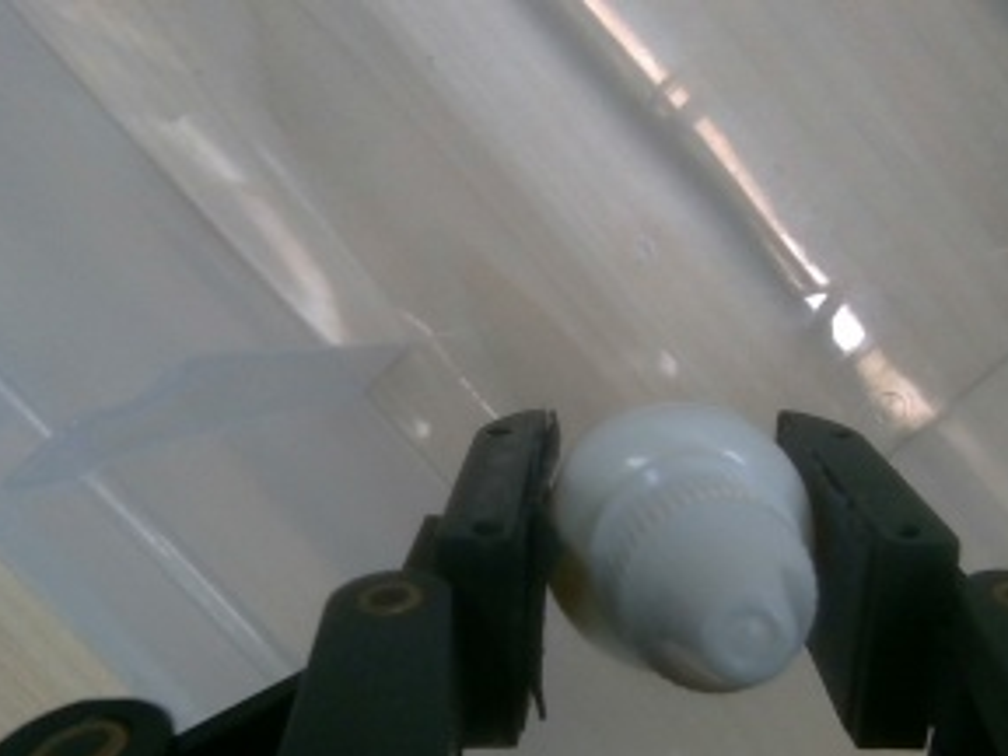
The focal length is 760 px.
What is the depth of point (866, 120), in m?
0.169
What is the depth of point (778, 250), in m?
0.173
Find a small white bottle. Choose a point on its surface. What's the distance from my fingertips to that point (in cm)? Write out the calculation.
Where the fingertips would meet: pixel (650, 464), depth ≈ 11.2 cm
Small white bottle: pixel (687, 586), depth ≈ 7.0 cm
Ahead = object depth − fingertip depth = 7.0 − 11.2 = -4.2 cm
Right of the fingertips ≈ 0.0 cm
Down from the fingertips ≈ 0.9 cm
Straight-line distance = √(ahead² + right² + down²) = √((-4.2)² + 0.0² + 0.9²) = 4.3 cm
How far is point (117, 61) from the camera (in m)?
0.168
